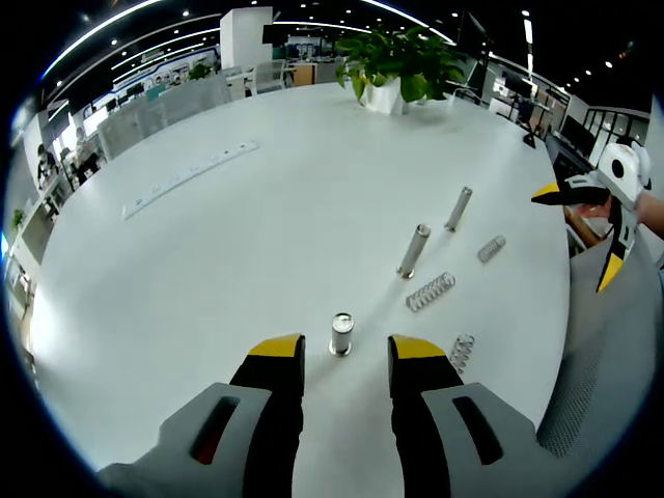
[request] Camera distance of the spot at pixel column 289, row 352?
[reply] 8.5 cm
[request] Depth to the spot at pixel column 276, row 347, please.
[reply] 8.8 cm
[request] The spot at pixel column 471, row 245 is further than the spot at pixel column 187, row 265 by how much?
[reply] 3.6 cm
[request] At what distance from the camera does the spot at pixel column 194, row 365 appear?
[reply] 12.7 cm
